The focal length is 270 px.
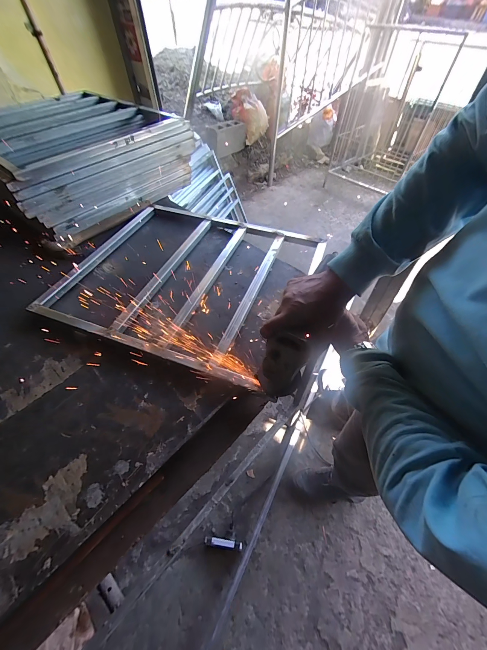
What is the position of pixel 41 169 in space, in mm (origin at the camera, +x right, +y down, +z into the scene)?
(-457, -352, 614)

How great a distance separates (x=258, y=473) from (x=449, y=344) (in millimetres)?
1016

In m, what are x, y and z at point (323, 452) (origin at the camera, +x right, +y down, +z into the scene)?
(0.332, 0.528, 1.123)

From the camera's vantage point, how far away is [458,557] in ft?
0.593

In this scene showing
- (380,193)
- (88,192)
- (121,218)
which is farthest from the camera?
(380,193)

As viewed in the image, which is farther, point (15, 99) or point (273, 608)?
point (15, 99)

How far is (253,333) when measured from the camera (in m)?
0.565

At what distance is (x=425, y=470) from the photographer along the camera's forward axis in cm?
26.3

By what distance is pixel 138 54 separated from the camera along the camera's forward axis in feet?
4.626

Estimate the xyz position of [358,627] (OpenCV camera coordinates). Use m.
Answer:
(0.352, 0.925, 0.833)

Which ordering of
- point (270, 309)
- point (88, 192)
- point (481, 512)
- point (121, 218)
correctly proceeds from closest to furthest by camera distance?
point (481, 512)
point (270, 309)
point (88, 192)
point (121, 218)

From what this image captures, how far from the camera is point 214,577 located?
906mm

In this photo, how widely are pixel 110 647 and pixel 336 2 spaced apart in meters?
3.408

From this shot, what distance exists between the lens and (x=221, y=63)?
2136mm

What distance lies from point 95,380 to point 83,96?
3.442 feet

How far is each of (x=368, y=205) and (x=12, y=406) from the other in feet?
8.809

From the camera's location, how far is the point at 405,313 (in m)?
0.359

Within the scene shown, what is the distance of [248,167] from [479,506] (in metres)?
2.831

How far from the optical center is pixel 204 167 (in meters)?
1.797

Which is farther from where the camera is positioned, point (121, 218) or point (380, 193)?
point (380, 193)

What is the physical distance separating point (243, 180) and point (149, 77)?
106.0cm

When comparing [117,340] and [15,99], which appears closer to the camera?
[117,340]

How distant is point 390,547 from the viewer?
95.5cm
